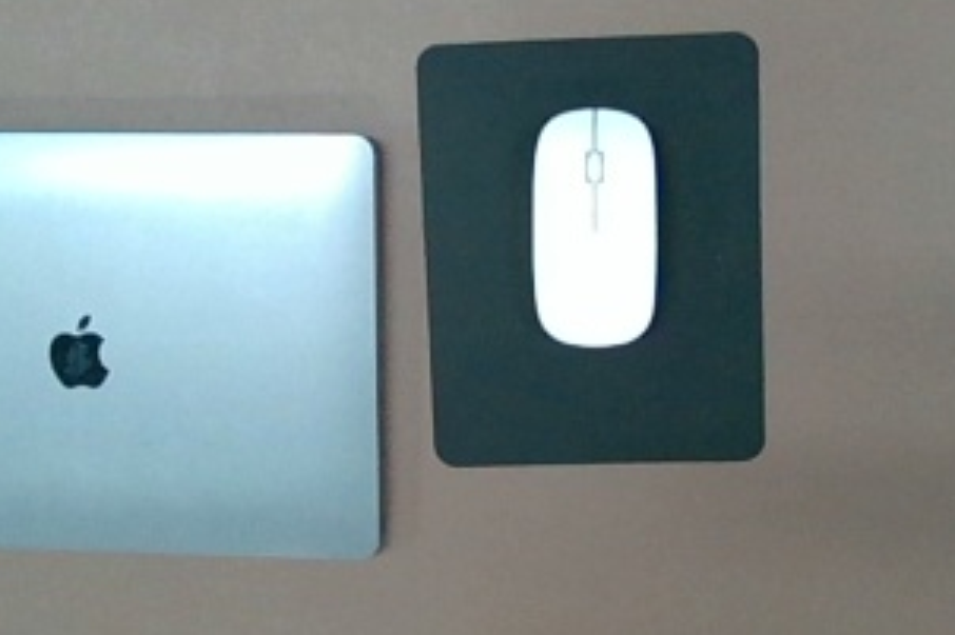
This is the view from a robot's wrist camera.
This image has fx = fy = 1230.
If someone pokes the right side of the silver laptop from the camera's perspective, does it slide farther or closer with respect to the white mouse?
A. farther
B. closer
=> A
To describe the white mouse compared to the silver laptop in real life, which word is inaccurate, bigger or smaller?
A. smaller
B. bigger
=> B
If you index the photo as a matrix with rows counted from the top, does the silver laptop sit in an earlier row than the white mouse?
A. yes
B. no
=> B
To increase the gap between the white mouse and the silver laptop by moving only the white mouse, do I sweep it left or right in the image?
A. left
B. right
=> B
